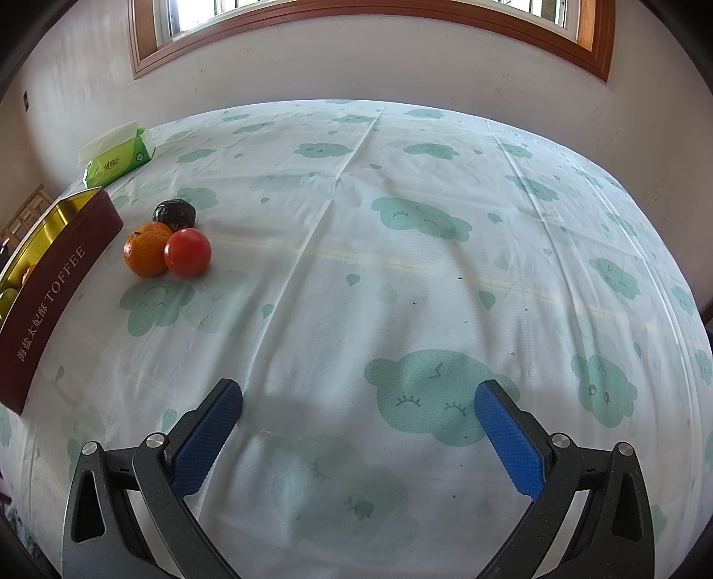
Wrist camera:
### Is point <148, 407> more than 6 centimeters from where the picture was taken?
yep

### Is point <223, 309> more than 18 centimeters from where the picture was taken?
nope

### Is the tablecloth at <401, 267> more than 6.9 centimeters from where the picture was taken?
yep

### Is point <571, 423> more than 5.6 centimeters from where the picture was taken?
yep

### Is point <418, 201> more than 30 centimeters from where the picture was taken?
nope

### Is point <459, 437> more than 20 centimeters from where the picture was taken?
nope

